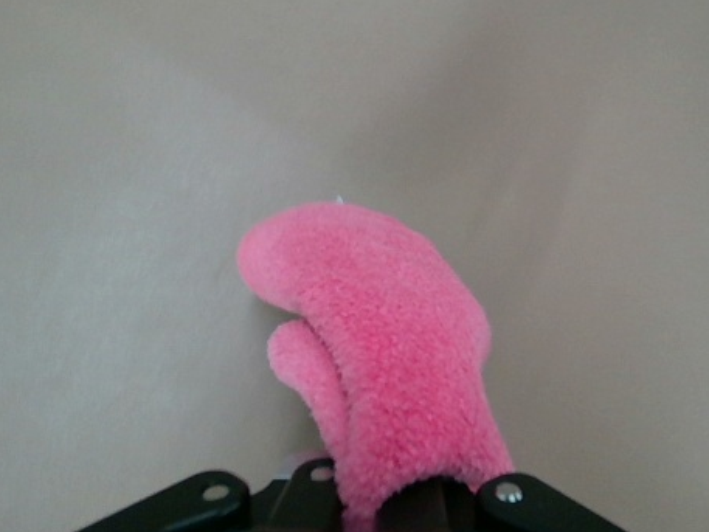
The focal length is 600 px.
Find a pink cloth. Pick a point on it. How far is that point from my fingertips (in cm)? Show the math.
Where the fingertips would meet: pixel (379, 426), depth ≈ 16.4 cm
Pink cloth: pixel (383, 355), depth ≈ 18.3 cm
Ahead = object depth - fingertip depth = 18.3 - 16.4 = 1.9 cm
Right of the fingertips ≈ 0.0 cm
Down from the fingertips ≈ -1.4 cm
Straight-line distance = √(ahead² + right² + down²) = √(1.9² + 0.0² + (-1.4)²) = 2.4 cm
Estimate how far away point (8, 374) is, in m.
0.330
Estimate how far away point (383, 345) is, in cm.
18.7
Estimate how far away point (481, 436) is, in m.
0.169
